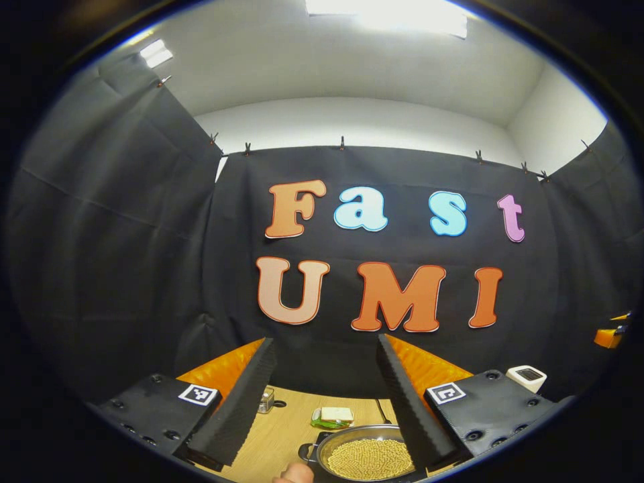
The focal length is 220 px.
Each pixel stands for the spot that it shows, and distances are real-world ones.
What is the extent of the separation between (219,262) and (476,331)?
1.160m

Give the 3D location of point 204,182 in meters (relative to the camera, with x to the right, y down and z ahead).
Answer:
(-0.546, -0.316, 0.853)

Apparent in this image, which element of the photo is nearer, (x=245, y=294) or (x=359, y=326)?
(x=359, y=326)

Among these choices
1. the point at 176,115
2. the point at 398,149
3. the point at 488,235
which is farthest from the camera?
the point at 398,149

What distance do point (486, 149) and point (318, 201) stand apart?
2.267 m

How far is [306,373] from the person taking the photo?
72.1cm

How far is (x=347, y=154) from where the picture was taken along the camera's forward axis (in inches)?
39.70

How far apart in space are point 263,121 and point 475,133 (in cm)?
256.3

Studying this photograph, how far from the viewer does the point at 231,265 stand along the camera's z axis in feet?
2.836

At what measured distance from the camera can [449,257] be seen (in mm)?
760

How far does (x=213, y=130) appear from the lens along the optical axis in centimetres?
207.2

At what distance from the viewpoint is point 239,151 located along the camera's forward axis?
3.614 ft

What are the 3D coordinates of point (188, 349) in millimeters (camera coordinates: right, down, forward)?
(-495, 451, 576)

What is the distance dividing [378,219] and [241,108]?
2668 millimetres

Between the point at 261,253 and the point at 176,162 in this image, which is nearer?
the point at 176,162

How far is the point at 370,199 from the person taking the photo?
895 millimetres

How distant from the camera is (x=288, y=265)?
33.47 inches

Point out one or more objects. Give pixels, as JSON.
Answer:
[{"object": "dark handle", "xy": [308, 451]}, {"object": "metal pot", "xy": [367, 458]}, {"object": "green-and-white packet", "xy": [333, 418]}, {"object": "wooden table", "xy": [284, 430]}, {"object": "small glass jar", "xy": [266, 400]}]
